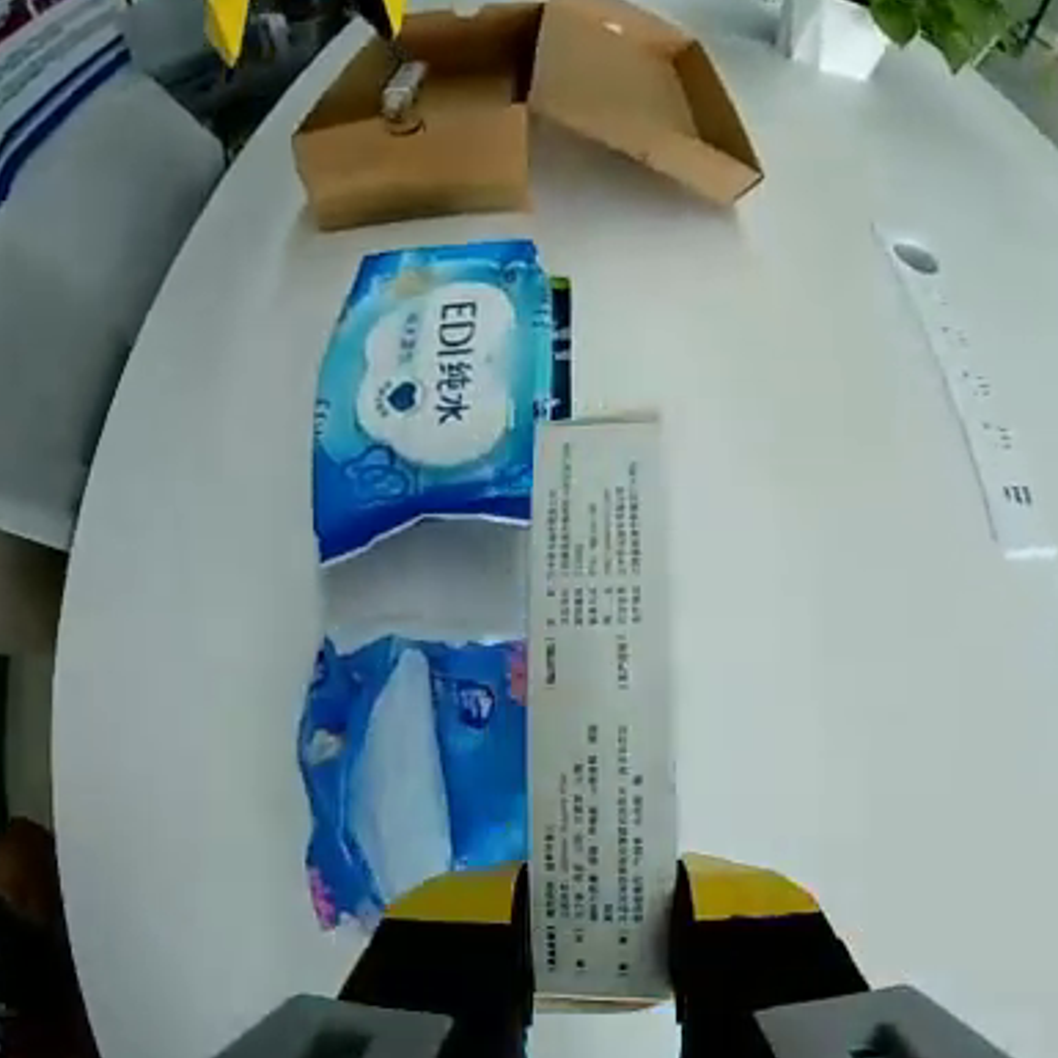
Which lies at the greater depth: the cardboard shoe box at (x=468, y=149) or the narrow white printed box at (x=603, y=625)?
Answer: the cardboard shoe box
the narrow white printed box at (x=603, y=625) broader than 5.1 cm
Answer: no
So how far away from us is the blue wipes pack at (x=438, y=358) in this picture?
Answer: 24.9 cm
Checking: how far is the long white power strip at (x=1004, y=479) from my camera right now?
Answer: 29.6 cm
